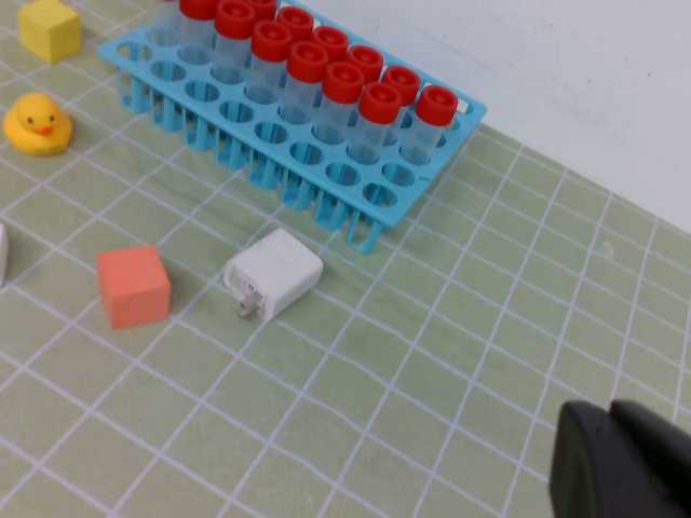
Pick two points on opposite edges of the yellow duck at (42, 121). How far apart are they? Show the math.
True span: about 4.2 cm
Endpoints: (23, 150), (55, 103)
Apparent span = sqrt((55 - 23)^2 + (150 - 103)^2) = 57 px
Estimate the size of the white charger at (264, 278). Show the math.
True span: about 5.9 cm
Endpoints: (238, 298), (306, 247)
Apparent span = sqrt((306 - 238)^2 + (298 - 247)^2) = 85 px
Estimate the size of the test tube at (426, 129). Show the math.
True span: about 6.0 cm
Endpoints: (412, 163), (444, 88)
Apparent span = sqrt((444 - 412)^2 + (163 - 88)^2) = 82 px
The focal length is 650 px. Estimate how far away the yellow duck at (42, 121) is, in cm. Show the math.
Depth = focal length * true span / apparent span = 650 * 4.2 / 57 = 47.9 cm
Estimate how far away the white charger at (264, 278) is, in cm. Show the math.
Depth = focal length * true span / apparent span = 650 * 5.9 / 85 = 45.1 cm
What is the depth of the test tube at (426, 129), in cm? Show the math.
Depth = focal length * true span / apparent span = 650 * 6.0 / 82 = 47.6 cm
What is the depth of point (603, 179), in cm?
63.0
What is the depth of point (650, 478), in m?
0.09
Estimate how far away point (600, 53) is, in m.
0.56
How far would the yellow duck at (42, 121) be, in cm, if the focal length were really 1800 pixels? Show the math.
Depth = focal length * true span / apparent span = 1800 * 4.2 / 57 = 132.6 cm
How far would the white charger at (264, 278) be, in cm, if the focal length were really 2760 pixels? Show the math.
Depth = focal length * true span / apparent span = 2760 * 5.9 / 85 = 191.6 cm
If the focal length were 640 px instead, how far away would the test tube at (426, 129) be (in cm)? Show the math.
Depth = focal length * true span / apparent span = 640 * 6.0 / 82 = 46.8 cm
